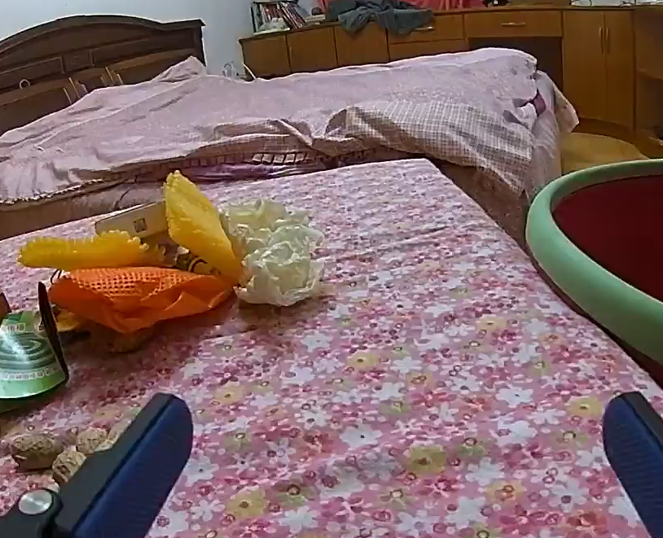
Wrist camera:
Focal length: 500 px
### Range to point (566, 30)? Give it in meters. Leave out the unit.
2.51

### the depth at point (448, 32)? Give it in meters. Leave out the unit.
2.87

### Could you estimate how far point (290, 382) is from the camera? Give it in meters. Leave out the unit.
0.21

### Estimate how far from the lens point (504, 15) is. Give it in meters. Leave out the unit.
2.67

### From this vantage point, how far off is point (496, 18)? Give it in meters. Leave out the unit.
2.70

### farther from camera: point (375, 535) or point (441, 28)?
point (441, 28)

